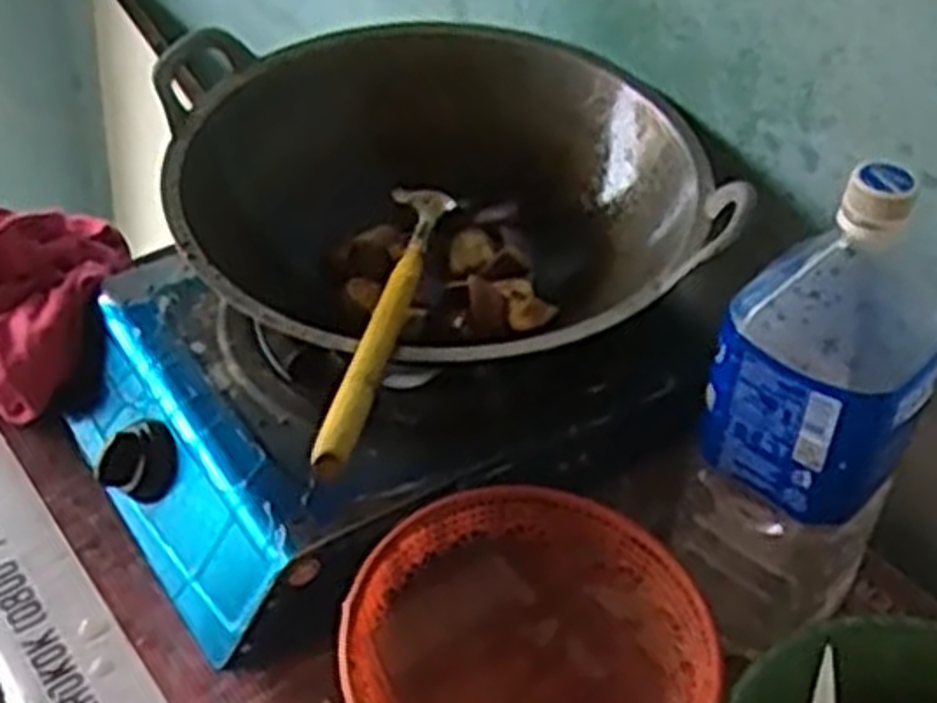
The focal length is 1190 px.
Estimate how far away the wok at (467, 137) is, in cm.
75.3
